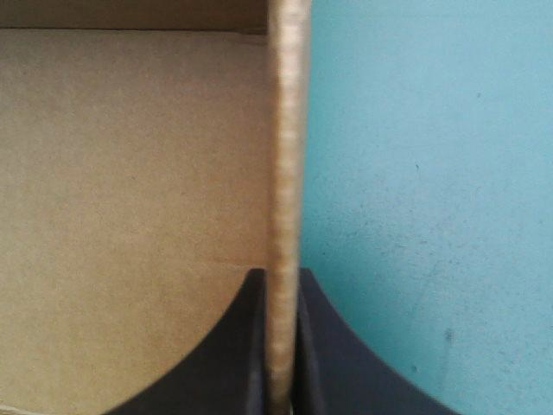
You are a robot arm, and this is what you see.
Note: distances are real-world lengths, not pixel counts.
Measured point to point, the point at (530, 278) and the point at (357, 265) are 5.3 inches apart.
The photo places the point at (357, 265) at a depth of 14.9 inches.
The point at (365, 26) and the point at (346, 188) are 7.0 inches apart.
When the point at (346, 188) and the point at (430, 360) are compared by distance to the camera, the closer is the point at (430, 360).
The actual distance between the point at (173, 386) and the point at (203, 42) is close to 5.6 inches.
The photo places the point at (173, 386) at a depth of 2.6 inches.
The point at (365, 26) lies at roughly 17.6 inches from the camera.
